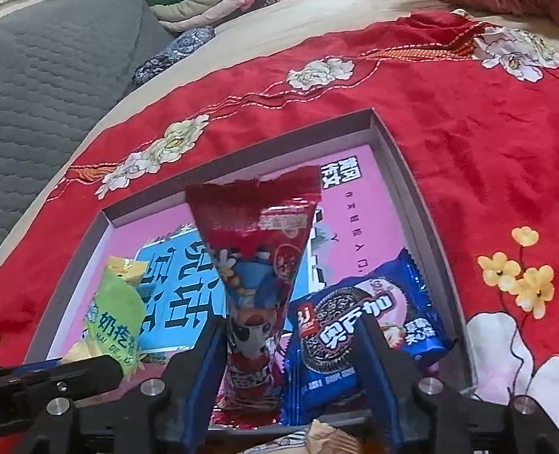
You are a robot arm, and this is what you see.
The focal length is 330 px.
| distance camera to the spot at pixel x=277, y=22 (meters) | 0.920 |
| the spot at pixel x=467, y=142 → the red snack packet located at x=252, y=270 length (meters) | 0.201 |
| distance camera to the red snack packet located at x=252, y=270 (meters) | 0.092 |
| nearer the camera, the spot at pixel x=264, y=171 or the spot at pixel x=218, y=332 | spot at pixel x=218, y=332 |
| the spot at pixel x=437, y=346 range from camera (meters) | 0.107 |
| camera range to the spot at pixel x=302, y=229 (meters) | 0.089 |
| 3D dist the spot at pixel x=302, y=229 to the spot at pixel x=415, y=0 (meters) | 0.880 |
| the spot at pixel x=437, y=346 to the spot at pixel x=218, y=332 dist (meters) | 0.079 |
